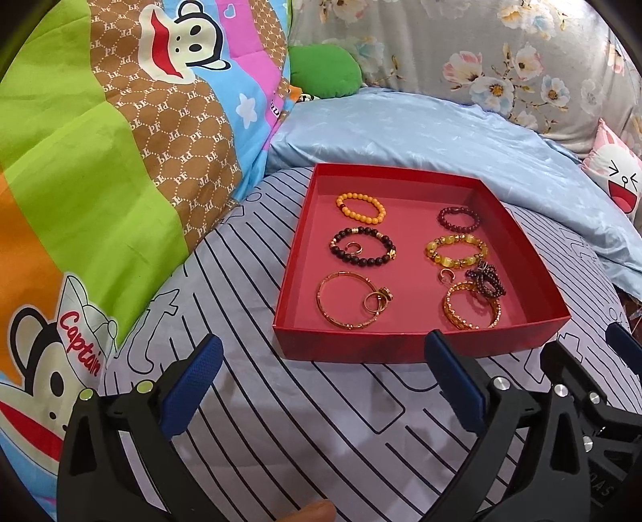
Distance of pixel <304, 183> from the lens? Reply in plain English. Pixel <304, 183> sits about 14.5 in away.
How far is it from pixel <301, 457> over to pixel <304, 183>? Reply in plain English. The distance is about 13.7 in.
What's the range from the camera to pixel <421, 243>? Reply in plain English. I'd say 10.4 in.
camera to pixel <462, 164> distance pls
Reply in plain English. Its depth is about 14.1 in.
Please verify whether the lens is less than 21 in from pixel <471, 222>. yes
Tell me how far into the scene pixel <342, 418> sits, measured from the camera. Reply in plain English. About 5.6 in.
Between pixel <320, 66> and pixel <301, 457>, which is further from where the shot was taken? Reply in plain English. I think pixel <320, 66>.
